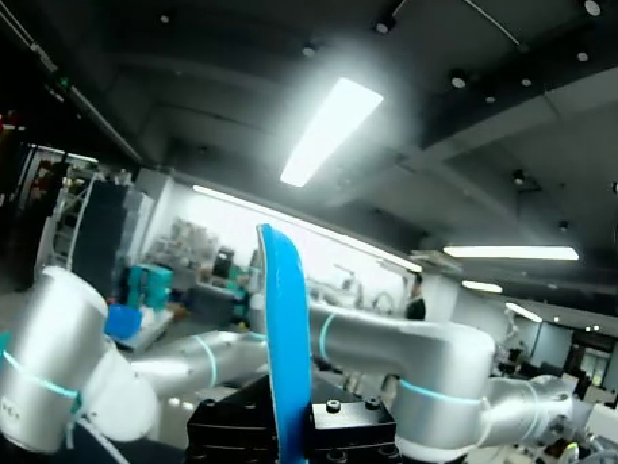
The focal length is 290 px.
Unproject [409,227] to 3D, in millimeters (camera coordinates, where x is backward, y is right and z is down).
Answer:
(-6663, 2422, -149)

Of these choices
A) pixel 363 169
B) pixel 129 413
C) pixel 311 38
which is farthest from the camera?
pixel 363 169

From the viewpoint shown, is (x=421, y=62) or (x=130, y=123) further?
(x=130, y=123)

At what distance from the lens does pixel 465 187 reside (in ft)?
10.973

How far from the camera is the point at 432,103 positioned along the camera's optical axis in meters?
2.621

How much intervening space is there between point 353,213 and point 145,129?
4.861 metres

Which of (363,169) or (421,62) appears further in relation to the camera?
(363,169)

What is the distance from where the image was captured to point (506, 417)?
0.919ft

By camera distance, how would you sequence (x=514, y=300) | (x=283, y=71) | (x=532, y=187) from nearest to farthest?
(x=283, y=71) < (x=532, y=187) < (x=514, y=300)

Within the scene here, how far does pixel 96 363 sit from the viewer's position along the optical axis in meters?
0.198

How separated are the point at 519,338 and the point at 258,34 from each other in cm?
801.3

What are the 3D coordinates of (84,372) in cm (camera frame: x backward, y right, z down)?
(-18.3, -21.3, 12.3)

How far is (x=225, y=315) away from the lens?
220.3 cm

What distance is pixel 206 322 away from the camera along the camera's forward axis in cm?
209.2

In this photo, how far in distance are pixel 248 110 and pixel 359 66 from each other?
2122mm

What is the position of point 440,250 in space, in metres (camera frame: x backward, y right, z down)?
(-6.064, 3.002, 0.349)

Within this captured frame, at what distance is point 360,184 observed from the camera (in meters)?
4.669

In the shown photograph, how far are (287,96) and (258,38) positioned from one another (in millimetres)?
753

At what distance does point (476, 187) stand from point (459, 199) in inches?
44.55

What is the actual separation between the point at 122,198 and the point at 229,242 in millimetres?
4966

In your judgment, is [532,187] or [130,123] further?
[130,123]

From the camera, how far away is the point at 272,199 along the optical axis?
6.392m

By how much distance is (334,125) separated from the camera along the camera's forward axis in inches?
83.30
